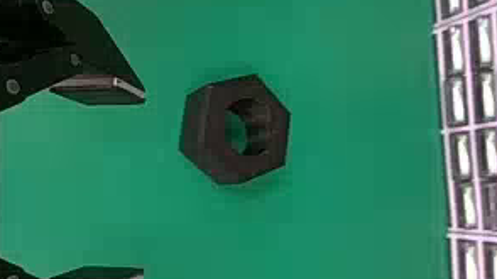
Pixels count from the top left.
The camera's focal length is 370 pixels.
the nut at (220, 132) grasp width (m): 0.094
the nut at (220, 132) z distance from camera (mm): 298
